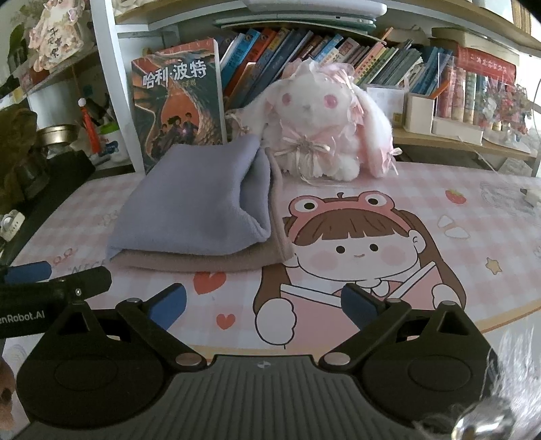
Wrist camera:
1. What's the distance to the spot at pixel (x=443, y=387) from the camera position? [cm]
Approximately 3.7 centimeters
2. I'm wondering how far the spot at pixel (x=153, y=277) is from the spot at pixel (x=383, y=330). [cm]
Approximately 23.9 centimeters
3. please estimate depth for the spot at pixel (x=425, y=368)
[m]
Approximately 0.044 meters
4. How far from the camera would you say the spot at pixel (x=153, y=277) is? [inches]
Approximately 9.8 inches
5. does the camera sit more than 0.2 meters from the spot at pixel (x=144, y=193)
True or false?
True
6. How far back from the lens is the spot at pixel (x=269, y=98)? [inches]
Approximately 13.0 inches
